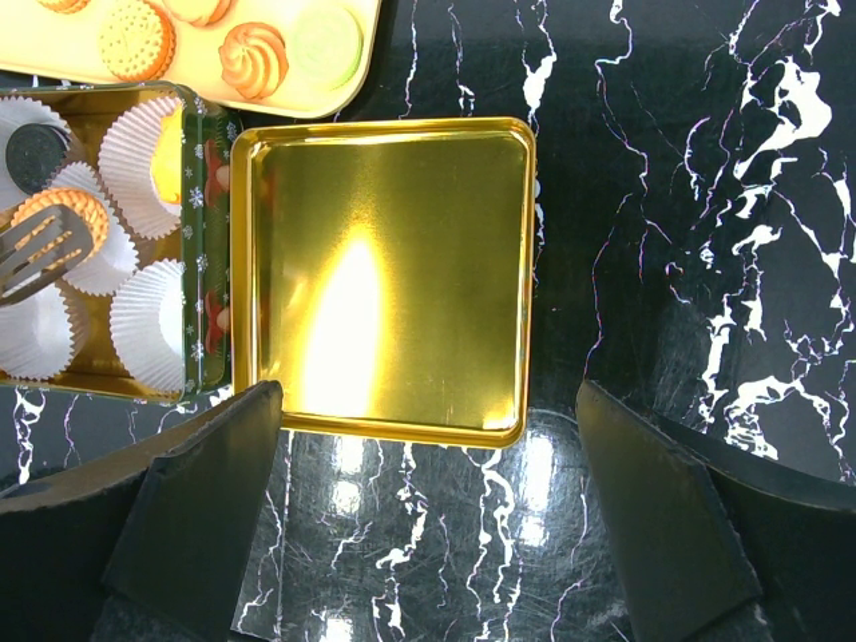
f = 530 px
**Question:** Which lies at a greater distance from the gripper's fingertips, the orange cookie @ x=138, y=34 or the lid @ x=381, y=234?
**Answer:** the orange cookie

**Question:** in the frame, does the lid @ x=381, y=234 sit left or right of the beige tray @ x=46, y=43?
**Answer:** right

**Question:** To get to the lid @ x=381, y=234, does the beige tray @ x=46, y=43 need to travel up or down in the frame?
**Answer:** down

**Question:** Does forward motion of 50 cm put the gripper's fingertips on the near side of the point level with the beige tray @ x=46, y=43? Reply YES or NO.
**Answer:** NO

